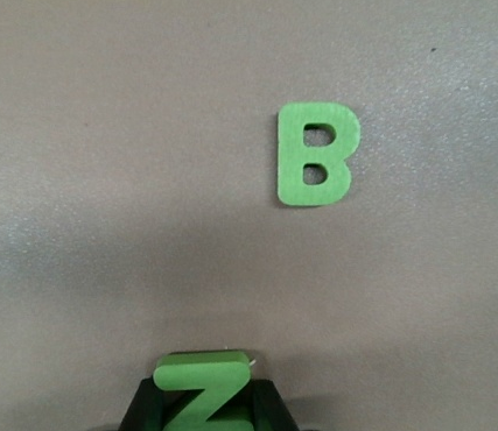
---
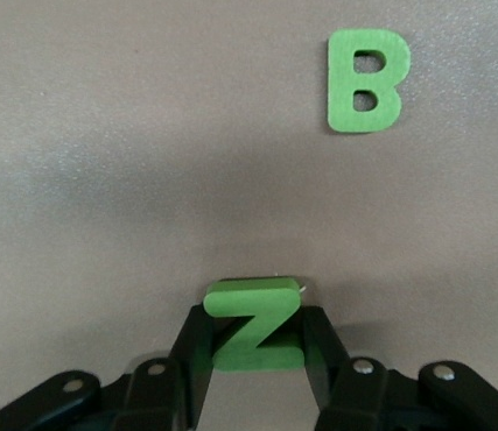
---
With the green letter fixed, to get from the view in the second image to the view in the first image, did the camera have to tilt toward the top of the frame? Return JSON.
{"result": "yes"}
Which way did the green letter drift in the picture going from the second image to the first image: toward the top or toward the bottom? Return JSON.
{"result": "toward the bottom"}
